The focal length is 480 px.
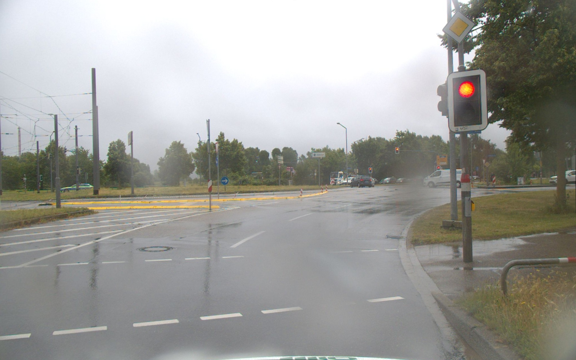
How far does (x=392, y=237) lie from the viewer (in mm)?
12288

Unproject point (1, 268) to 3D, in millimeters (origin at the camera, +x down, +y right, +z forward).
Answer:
(1388, -4649, 7742)

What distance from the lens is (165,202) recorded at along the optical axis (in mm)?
26145

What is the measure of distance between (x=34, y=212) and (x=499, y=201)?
19.8m

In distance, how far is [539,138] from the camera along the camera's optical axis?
23.6m

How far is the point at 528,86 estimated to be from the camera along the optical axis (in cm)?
1555

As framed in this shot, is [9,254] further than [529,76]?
No

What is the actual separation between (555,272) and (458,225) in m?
7.30

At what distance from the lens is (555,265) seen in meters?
5.35

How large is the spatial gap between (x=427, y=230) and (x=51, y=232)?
9770mm

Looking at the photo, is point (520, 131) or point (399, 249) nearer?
point (399, 249)

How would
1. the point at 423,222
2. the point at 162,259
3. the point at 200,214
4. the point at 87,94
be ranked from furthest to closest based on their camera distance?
the point at 87,94
the point at 200,214
the point at 423,222
the point at 162,259

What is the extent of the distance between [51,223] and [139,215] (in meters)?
3.37

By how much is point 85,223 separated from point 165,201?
36.0ft

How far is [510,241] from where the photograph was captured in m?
10.5

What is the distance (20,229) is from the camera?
13.4m

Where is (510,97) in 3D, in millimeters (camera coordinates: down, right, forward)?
(-2462, 7006, 15604)

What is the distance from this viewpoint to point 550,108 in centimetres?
1766

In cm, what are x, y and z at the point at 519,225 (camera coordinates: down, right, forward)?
(128, 627, 1341)

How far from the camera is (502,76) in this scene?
15.6m

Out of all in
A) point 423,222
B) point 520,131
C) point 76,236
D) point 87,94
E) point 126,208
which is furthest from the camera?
point 87,94

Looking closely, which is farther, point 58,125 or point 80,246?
point 58,125

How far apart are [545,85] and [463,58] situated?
7863 mm
